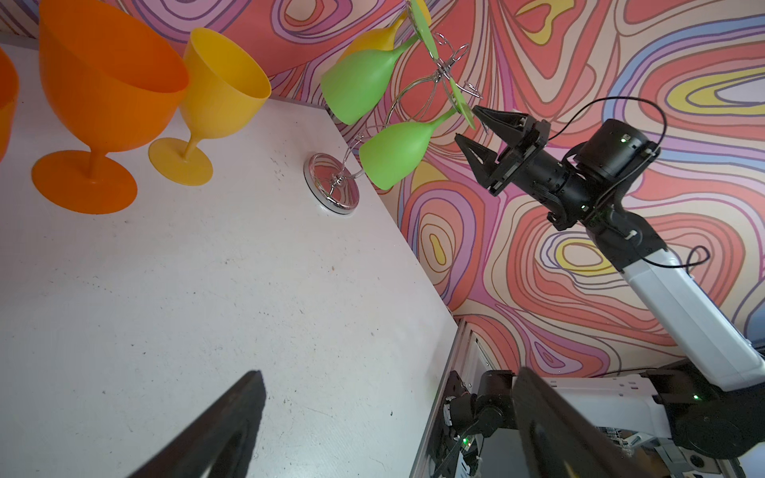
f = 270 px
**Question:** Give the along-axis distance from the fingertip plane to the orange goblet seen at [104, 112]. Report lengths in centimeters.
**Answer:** About 16.3 centimeters.

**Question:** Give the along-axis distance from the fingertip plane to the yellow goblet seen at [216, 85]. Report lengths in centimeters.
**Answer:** About 24.9 centimeters.

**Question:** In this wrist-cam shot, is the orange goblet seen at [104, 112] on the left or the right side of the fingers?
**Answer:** I'm going with left.

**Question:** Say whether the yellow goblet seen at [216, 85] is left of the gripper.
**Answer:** yes

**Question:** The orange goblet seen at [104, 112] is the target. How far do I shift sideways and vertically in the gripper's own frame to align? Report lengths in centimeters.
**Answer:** Shift 21.2 centimeters left and 7.4 centimeters up.

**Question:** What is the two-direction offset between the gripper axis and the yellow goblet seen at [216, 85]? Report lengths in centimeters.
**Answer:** Go 16.9 centimeters left and 9.3 centimeters up.

